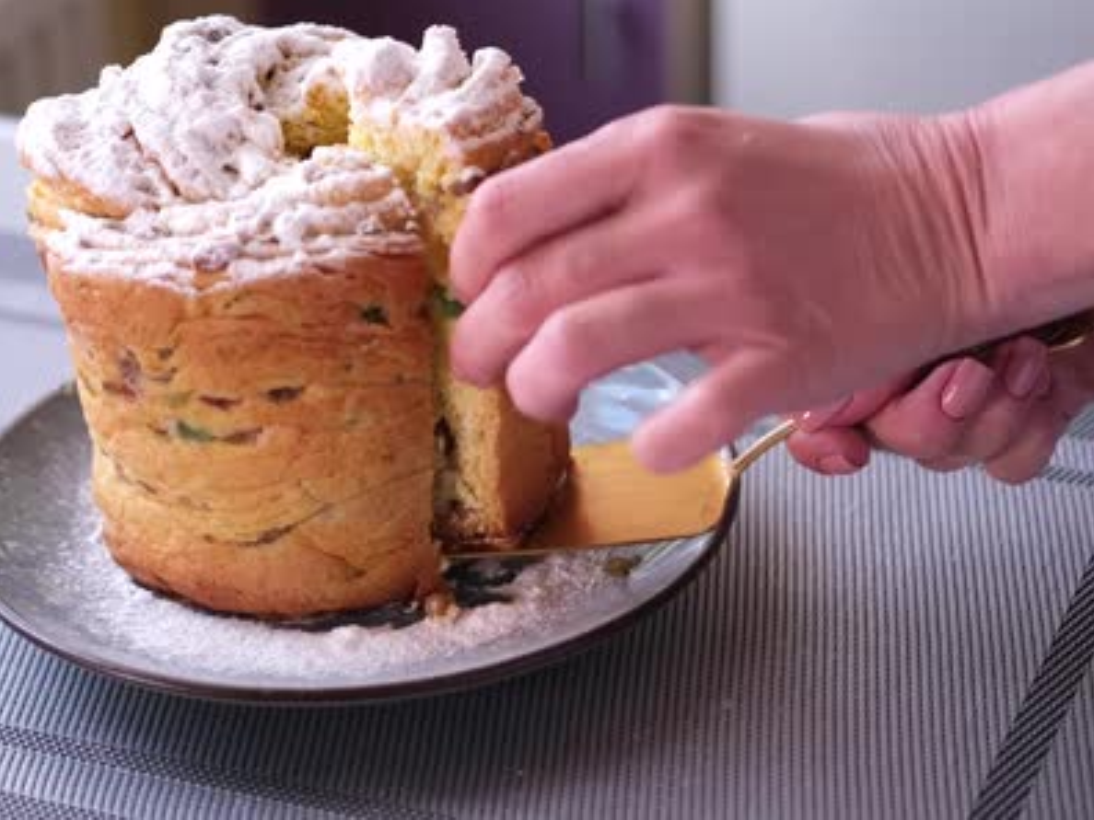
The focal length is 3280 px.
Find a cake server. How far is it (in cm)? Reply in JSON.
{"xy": [689, 492], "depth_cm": 93.0}
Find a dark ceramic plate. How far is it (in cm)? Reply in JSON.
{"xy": [294, 658], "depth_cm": 87.9}
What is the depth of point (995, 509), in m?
0.97
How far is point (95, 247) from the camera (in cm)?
87.7
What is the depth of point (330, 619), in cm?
90.3
